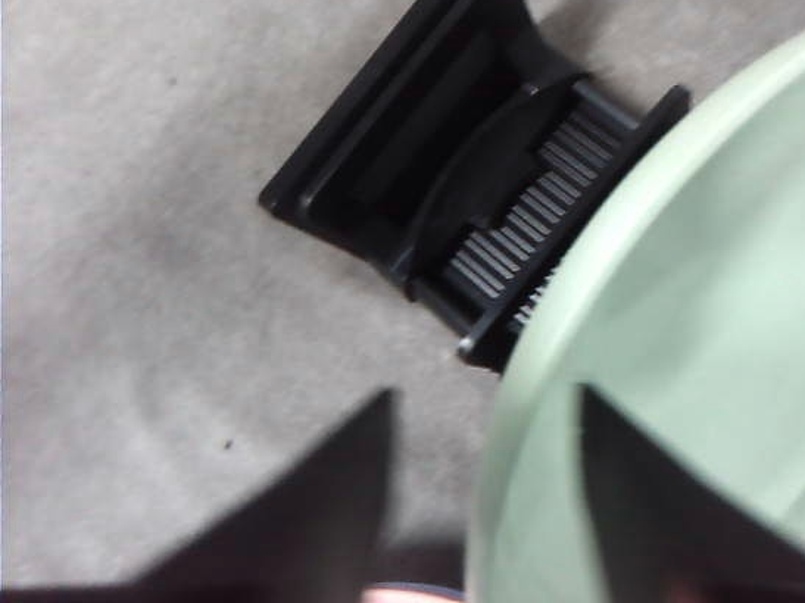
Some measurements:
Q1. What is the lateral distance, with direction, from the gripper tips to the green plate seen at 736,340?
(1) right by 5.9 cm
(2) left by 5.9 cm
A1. (1) right by 5.9 cm

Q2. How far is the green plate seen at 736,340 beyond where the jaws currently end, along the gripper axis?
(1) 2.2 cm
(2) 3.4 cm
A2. (2) 3.4 cm

